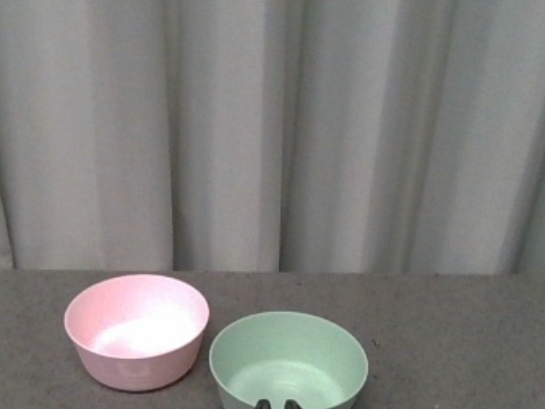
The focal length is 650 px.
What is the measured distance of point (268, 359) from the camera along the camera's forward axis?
1.746ft

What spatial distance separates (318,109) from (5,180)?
32.2 cm

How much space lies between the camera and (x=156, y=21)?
22.83 inches

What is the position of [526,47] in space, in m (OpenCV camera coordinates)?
(0.224, -0.137, 0.615)

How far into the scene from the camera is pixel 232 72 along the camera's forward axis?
59.9cm

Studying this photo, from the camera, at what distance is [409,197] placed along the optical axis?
28.10 inches

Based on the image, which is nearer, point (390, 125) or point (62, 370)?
point (62, 370)

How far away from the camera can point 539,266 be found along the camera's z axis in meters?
0.751

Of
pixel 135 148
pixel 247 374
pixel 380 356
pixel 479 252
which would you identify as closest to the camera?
pixel 247 374

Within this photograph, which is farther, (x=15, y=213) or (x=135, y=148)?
(x=15, y=213)

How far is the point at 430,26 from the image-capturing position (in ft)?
2.085

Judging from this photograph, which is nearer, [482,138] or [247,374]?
[247,374]

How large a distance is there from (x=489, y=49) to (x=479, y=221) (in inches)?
6.83

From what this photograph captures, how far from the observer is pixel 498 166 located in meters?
0.665

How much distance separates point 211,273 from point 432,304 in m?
0.225

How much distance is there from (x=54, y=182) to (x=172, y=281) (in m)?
0.168

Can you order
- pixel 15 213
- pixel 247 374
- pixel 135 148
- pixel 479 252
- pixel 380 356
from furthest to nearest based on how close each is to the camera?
pixel 479 252
pixel 15 213
pixel 135 148
pixel 380 356
pixel 247 374

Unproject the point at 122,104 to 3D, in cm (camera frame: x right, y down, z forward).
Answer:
(-13.7, -9.1, 59.1)

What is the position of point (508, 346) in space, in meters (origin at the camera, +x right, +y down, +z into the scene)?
(0.210, 0.128, 0.590)

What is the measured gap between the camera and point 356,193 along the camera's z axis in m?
0.673

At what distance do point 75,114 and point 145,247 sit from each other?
15.4cm

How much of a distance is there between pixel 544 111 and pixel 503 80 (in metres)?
0.048

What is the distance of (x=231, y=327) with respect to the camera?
0.509m
